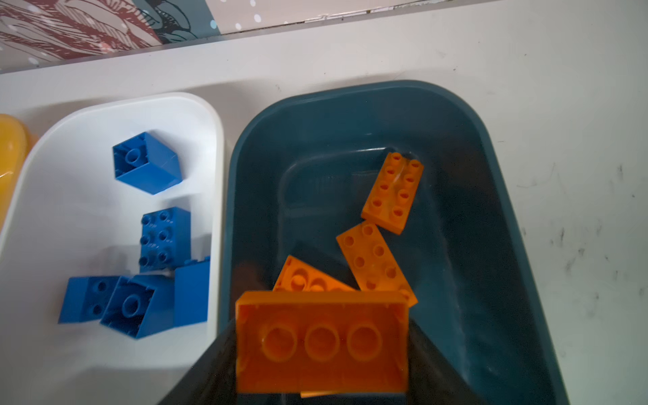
1. Let's figure out how wide the orange plate seen at (388,206) is. Roughly is fine.
Approximately 30 millimetres.
2. What's the camera's distance to the orange brick seen at (314,342)? Roughly is fine.
Approximately 73 millimetres.
3. Identify the one closer to the camera: the orange plate seen at (388,206) or the teal container.
The orange plate.
